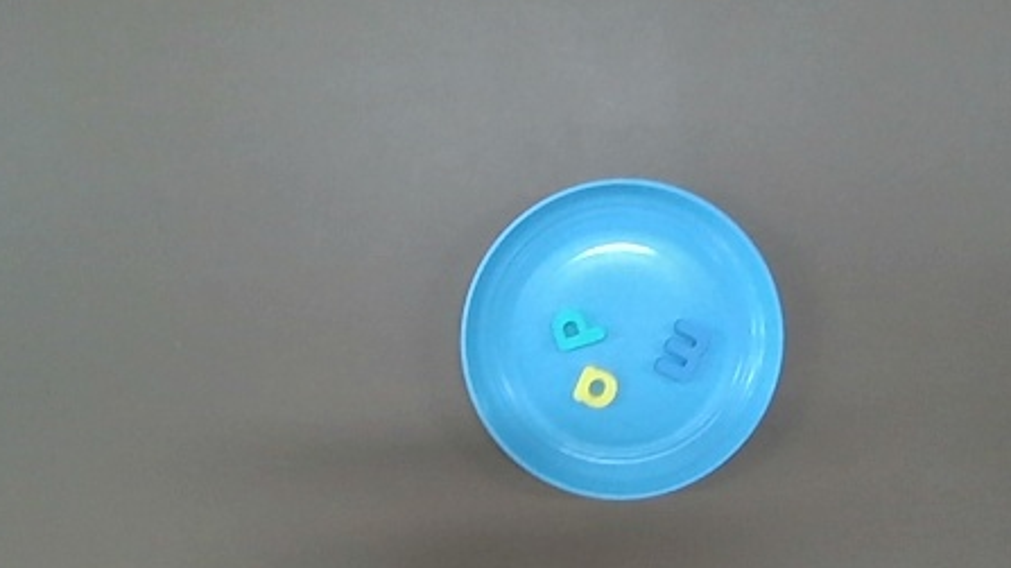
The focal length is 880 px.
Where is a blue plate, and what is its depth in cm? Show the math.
Position in the image: (623, 338)
Edges: (462, 339), (781, 339)
Span in pixels = 781 − 462 = 319 px
Actual span ≈ 19.5 cm
Distance = focal length × actual span ÷ span in pixels = 880 × 19.5 ÷ 319 = 53.8 cm
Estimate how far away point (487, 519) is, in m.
0.57
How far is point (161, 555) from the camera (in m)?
0.57
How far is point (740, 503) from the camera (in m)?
0.58
